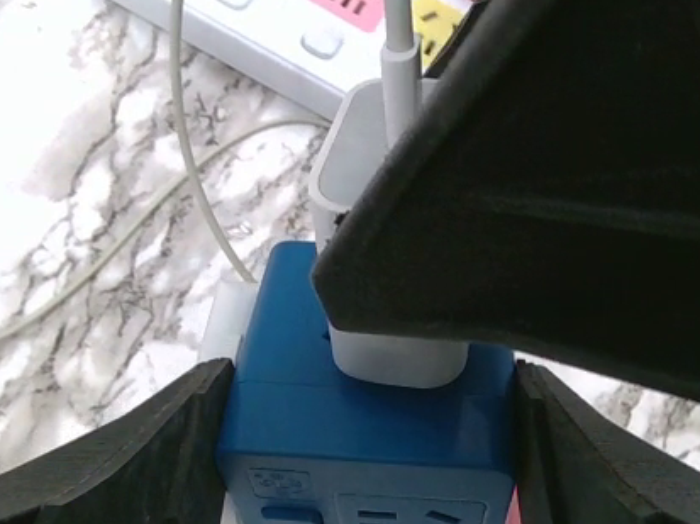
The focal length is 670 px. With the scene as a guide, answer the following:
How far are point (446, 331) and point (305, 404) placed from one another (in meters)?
0.044

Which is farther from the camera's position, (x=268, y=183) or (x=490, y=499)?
(x=268, y=183)

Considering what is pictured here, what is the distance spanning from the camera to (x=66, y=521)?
7.4 cm

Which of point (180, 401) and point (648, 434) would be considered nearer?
point (180, 401)

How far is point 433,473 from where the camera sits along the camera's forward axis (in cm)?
11.9

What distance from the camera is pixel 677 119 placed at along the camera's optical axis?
6.2cm

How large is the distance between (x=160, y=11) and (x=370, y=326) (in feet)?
0.800

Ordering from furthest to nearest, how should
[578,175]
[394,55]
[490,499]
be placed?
1. [490,499]
2. [394,55]
3. [578,175]

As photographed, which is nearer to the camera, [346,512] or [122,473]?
[122,473]

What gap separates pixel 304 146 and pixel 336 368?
193 millimetres

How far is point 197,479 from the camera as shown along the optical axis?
121 millimetres

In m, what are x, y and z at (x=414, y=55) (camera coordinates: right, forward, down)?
(0.010, 0.100, -0.031)

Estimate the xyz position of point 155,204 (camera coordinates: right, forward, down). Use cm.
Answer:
(-8.2, 29.1, -2.4)

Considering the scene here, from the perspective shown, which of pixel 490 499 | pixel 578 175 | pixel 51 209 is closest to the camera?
pixel 578 175

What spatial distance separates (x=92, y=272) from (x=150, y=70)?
96 mm

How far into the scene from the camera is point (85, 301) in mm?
278

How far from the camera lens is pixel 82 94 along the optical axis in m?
0.302

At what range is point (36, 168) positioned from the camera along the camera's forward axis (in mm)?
290

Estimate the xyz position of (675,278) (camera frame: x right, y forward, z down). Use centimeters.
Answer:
(3.7, 7.2, 0.2)

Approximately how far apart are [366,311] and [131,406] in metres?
0.197

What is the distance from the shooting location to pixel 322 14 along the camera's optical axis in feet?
0.969

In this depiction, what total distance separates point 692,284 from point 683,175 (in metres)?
0.014

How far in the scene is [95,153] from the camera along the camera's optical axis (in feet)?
0.969
